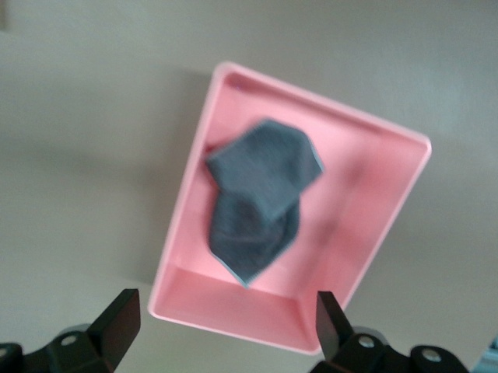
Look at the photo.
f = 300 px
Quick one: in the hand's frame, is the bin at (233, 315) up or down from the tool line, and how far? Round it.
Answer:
Down 15 centimeters
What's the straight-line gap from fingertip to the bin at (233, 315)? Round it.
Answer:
Approx. 30 centimeters
